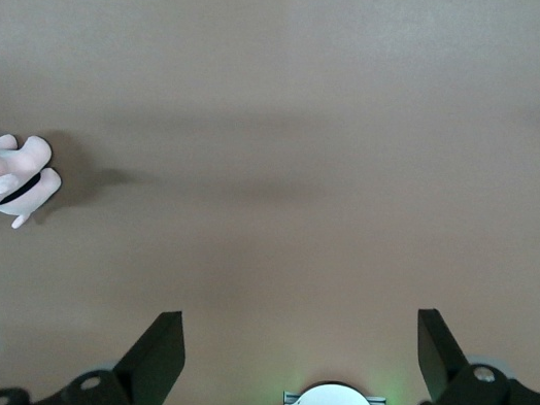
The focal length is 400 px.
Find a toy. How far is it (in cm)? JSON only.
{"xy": [26, 184], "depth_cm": 57.2}
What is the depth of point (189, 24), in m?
0.56
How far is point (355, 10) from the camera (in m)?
0.54
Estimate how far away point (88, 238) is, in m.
0.65
